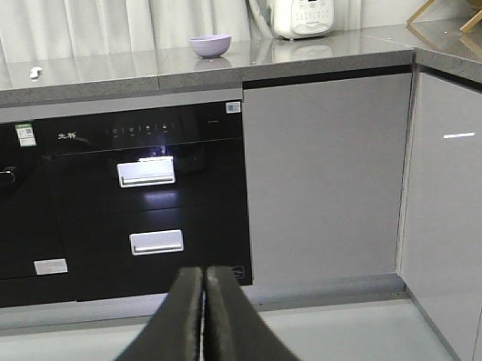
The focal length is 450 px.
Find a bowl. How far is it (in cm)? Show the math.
Position in the image: (210, 45)
Endpoints: (192, 48), (229, 45)
Apparent size = √((229 − 192)² + (48 − 45)²) = 37 px
True size ≈ 11.3 cm
Depth = focal length × true size ÷ apparent size = 450 × 11.3 ÷ 37 = 137.4 cm
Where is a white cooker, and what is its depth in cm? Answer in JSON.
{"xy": [305, 9], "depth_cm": 154.1}
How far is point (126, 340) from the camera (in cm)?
148.3
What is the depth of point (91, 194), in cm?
135.4
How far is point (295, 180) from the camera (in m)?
1.344
